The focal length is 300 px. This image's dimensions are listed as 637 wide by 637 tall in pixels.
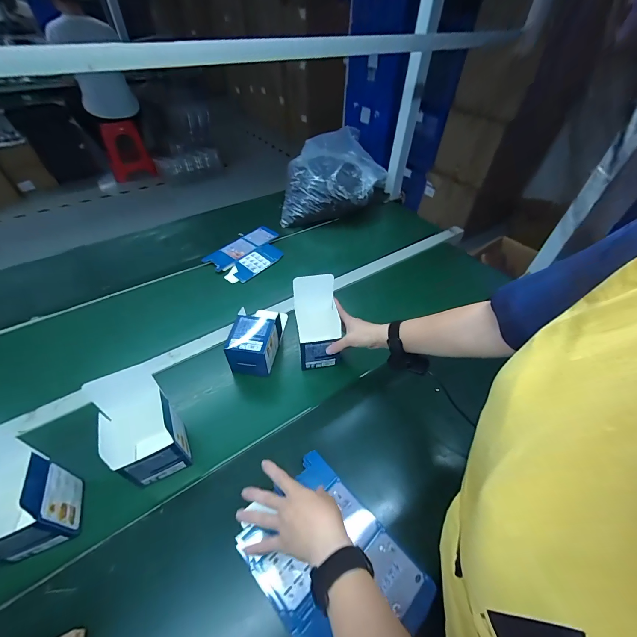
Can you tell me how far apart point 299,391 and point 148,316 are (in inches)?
17.13

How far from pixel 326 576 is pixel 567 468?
246 millimetres

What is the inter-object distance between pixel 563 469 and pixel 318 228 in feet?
3.12

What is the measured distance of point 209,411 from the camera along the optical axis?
1.949ft

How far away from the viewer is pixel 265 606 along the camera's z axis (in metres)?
0.41

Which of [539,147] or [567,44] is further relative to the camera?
[539,147]

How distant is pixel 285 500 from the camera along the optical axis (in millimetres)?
386

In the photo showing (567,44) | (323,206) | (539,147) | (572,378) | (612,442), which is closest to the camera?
(612,442)

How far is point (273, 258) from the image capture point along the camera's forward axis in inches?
34.51

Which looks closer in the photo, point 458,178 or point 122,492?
point 122,492

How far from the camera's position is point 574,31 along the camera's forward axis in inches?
43.57

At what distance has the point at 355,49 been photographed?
0.47 m

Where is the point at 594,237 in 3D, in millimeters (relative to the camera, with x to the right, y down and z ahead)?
(645, -189, 703)

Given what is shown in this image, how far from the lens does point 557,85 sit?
4.190ft

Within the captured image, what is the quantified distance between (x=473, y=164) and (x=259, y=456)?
81.86 inches

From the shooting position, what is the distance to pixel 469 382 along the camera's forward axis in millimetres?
691

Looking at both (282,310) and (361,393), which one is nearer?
(361,393)

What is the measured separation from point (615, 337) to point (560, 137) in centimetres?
234.6

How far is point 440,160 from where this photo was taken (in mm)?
1962

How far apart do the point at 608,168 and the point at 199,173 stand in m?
2.66

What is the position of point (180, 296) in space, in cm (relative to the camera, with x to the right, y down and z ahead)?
(-36.0, -5.8, 78.7)

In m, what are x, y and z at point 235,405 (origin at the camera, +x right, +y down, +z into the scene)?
(-0.166, 0.176, 0.605)

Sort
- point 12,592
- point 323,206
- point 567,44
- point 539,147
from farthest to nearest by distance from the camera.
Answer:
point 539,147, point 567,44, point 323,206, point 12,592
